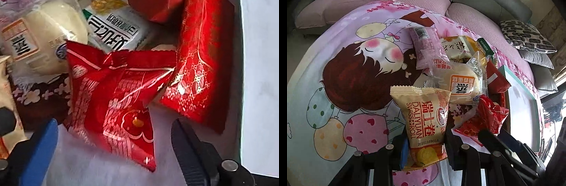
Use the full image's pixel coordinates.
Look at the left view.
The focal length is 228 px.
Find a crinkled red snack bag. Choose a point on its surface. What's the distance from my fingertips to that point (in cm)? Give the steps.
Where the fingertips would meet: at (114, 123), depth ≈ 12.9 cm
Crinkled red snack bag: at (119, 99), depth ≈ 11.5 cm
Forward = object depth - fingertip depth = 11.5 - 12.9 = -1.4 cm
Right of the fingertips ≈ 0.2 cm
Down from the fingertips ≈ -1.7 cm
Distance = sqrt(forward^2 + right^2 + down^2) = sqrt((-1.4)^2 + 0.2^2 + (-1.7)^2) = 2.2 cm
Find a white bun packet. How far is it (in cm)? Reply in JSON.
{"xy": [38, 36], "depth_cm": 14.6}
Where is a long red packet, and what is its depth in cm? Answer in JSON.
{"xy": [200, 54], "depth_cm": 13.6}
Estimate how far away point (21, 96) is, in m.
0.198
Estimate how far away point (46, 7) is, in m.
0.148
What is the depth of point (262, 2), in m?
0.175
